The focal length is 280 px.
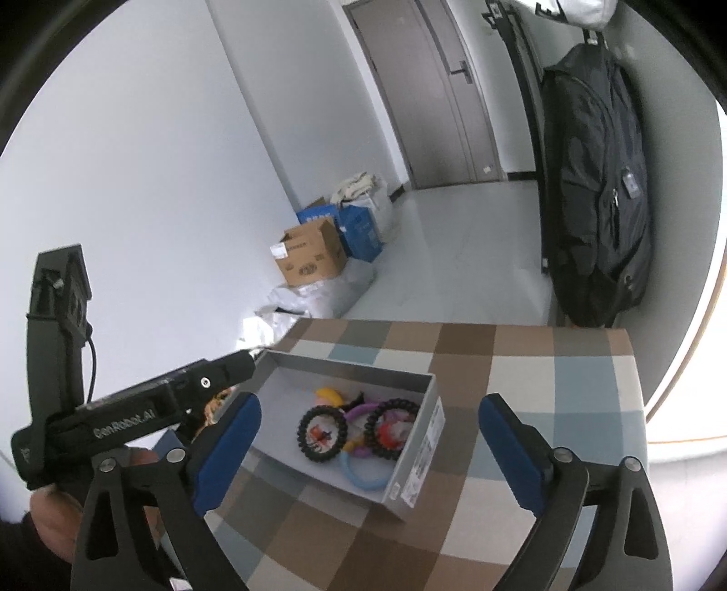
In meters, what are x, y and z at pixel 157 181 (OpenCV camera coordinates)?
(-0.780, -0.494, 0.712)

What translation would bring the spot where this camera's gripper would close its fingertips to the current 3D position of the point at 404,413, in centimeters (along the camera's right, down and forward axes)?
(2.6, 4.2, 8.6)

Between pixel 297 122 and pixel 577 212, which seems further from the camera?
pixel 297 122

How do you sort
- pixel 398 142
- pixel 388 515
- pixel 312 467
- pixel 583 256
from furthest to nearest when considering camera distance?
pixel 398 142 > pixel 583 256 > pixel 312 467 > pixel 388 515

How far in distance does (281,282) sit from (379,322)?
1025 mm

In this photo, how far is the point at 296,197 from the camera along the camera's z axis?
4.410 ft

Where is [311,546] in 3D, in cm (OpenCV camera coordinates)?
(-4.6, 17.8, 16.0)

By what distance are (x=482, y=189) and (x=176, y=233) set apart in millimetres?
2069

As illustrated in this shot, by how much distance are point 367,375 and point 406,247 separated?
1335mm

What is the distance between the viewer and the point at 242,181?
103.1 centimetres

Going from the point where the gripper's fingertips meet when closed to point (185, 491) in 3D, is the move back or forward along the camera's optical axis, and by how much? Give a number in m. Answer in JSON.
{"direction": "back", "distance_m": 0.080}

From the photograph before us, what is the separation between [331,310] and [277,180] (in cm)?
70.8

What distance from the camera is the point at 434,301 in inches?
41.56

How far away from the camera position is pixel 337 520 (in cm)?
17.5

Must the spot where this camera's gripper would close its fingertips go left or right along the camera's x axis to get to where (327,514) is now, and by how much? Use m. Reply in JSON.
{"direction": "left", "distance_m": 0.036}

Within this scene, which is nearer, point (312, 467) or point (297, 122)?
point (312, 467)

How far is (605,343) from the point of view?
20.3cm

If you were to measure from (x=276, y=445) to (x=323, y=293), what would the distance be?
90.1 cm

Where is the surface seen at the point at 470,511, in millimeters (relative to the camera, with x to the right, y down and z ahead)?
(69, 136, 152)

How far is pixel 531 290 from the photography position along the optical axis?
908 mm

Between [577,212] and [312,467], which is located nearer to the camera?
[312,467]

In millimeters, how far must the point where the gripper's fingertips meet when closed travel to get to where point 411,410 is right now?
90

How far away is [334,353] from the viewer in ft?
1.11

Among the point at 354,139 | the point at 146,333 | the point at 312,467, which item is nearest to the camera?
the point at 312,467

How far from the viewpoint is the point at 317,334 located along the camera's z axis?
378 mm

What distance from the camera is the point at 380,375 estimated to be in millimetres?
214

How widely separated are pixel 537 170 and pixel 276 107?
129.2 cm
